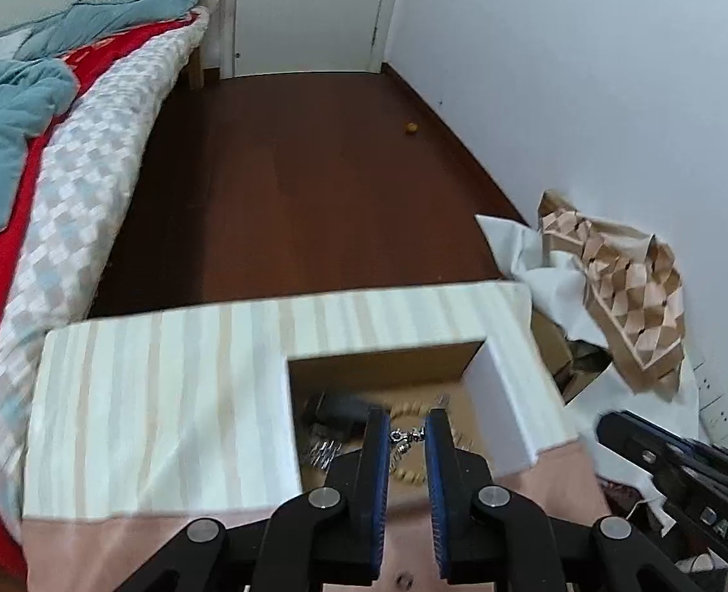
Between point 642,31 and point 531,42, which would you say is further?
point 531,42

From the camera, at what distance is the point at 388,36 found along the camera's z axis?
1.964 metres

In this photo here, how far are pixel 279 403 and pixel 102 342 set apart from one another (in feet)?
0.701

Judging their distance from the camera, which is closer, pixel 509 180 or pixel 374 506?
pixel 374 506

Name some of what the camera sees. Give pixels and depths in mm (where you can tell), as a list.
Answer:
- small dark ring [402,580]
- wooden bead bracelet [411,476]
- silver chain necklace [405,435]
- open cardboard box [505,402]: 305 mm
- striped cloth [157,402]: 331 mm

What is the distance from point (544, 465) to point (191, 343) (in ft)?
1.227

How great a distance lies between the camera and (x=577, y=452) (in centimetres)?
34.1

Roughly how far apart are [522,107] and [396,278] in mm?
697

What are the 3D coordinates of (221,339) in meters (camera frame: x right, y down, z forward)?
(-0.145, 0.042, 0.380)

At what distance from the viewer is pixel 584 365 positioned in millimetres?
725

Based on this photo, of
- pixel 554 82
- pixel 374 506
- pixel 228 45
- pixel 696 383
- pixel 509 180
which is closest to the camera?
pixel 374 506

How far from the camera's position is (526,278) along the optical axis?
2.693ft

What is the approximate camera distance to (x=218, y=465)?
0.303 meters

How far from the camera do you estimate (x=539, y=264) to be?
884 millimetres

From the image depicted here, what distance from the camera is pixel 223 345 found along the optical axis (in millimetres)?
374

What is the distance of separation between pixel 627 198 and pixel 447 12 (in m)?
1.194

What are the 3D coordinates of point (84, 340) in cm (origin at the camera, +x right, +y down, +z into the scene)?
(-31.3, 4.3, 35.7)

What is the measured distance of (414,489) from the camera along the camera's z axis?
30.7 centimetres
